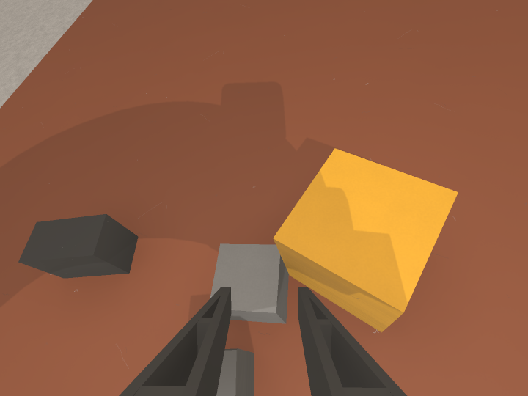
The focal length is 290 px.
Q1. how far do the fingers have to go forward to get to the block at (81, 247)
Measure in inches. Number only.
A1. 2.2

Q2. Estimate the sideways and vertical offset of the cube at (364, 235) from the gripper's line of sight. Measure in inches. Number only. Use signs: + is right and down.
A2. 1.5, -0.8

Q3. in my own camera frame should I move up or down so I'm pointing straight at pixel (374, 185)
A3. up

